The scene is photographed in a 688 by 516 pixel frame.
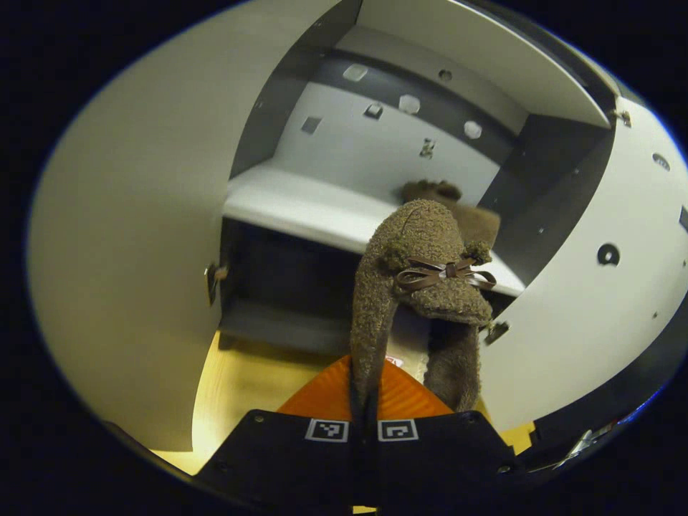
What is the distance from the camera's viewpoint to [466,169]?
439 mm

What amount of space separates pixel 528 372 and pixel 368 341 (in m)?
0.336

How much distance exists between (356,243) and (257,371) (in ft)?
1.053

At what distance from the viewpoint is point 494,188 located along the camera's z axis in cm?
44.2

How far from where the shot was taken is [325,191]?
0.359 meters

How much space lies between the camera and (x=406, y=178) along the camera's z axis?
0.458 m

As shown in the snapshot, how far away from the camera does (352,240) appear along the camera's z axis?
10.63 inches

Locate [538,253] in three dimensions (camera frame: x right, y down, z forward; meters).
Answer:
(0.343, -0.012, 0.299)

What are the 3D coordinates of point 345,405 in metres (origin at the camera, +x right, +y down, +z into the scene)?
(-0.001, 0.071, 0.079)

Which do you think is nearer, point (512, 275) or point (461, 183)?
point (512, 275)

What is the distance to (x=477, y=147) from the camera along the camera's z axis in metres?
0.400

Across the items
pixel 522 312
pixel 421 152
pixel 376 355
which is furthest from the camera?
pixel 421 152

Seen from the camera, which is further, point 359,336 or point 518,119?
point 518,119

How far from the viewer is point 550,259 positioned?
268 mm

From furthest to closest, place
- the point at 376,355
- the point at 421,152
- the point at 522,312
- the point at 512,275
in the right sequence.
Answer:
1. the point at 421,152
2. the point at 512,275
3. the point at 522,312
4. the point at 376,355

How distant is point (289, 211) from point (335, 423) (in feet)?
0.804

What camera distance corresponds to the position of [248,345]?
0.394 metres

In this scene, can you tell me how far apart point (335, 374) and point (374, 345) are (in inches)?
1.09

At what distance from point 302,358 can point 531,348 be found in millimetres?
421

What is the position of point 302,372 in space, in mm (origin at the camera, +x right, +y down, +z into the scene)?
(-85, 246, 384)

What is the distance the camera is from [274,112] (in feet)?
0.850

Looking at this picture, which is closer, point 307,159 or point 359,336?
point 359,336

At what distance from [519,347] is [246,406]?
47.4cm
